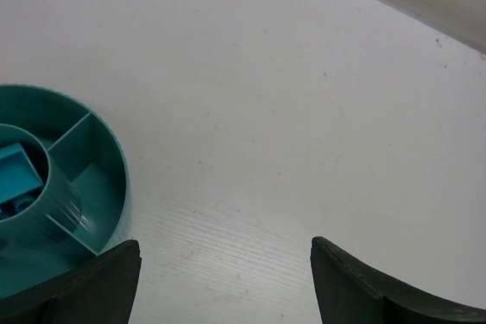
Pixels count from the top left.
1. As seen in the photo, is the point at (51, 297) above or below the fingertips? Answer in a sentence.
The point at (51, 297) appears below the fingertips in the photo.
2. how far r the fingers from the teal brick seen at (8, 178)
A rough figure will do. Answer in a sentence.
That's about 15 centimetres.
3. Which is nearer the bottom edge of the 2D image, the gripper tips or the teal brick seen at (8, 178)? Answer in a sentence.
The gripper tips are closer to the bottom edge than the teal brick seen at (8, 178).
